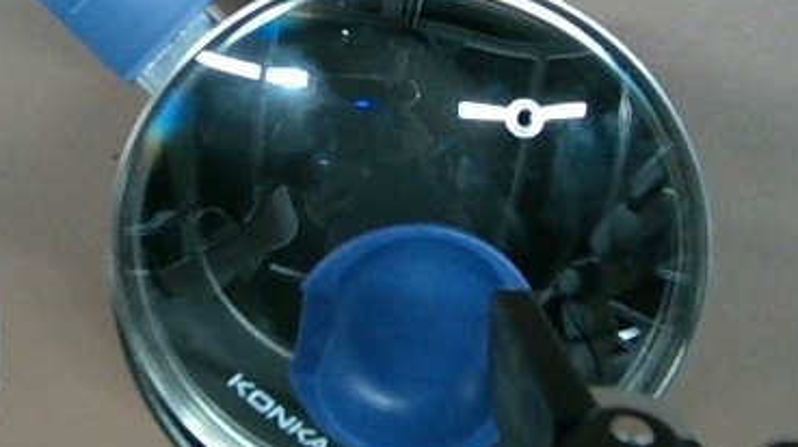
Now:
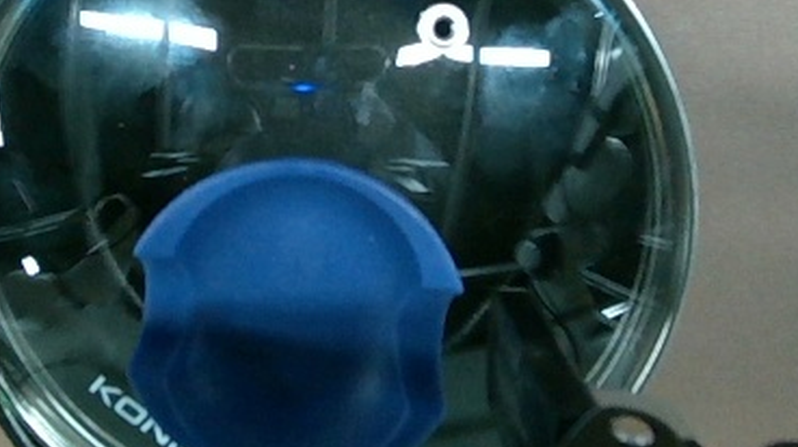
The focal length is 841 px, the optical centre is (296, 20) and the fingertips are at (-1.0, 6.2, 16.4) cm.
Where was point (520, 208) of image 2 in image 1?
[563, 240]
